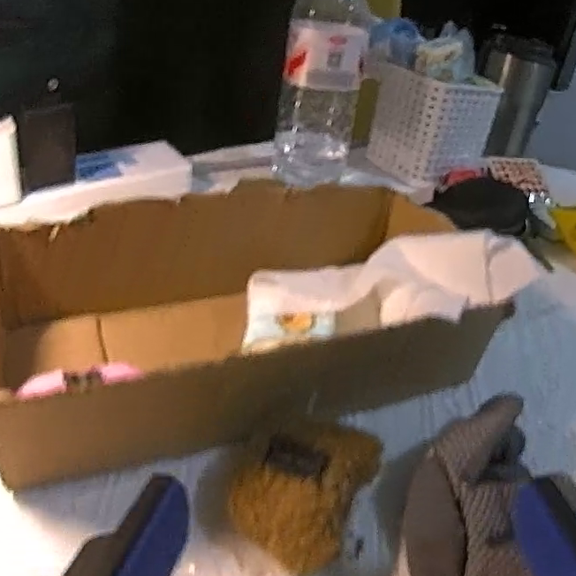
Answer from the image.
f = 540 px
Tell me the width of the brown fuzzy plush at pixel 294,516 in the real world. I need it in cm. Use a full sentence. Edge to edge, the brown fuzzy plush at pixel 294,516 spans 5.0 centimeters.
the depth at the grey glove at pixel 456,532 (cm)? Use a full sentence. The camera sees the grey glove at pixel 456,532 at a depth of 21.4 centimeters.
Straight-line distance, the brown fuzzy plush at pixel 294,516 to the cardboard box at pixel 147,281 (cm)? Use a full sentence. The direct distance between the brown fuzzy plush at pixel 294,516 and the cardboard box at pixel 147,281 works out to 17.2 centimeters.
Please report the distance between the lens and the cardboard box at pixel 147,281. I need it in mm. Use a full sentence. Relative to the camera, the cardboard box at pixel 147,281 sits at a depth of 298 millimeters.
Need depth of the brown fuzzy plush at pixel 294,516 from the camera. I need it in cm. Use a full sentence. In camera coordinates, the brown fuzzy plush at pixel 294,516 has a depth of 19.8 centimeters.
